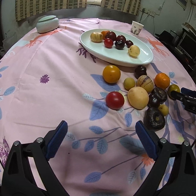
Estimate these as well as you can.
Give the 3D distance separating the spot at pixel <52, 46> and the orange-yellow fruit at <111, 74>.
roughly 24.1 cm

Let me know the depth of the red tomato at <114, 100>.
roughly 14.9 cm

whats closer to the camera the orange-yellow fruit at <111, 74> or the spot at pixel <158, 46>
the orange-yellow fruit at <111, 74>

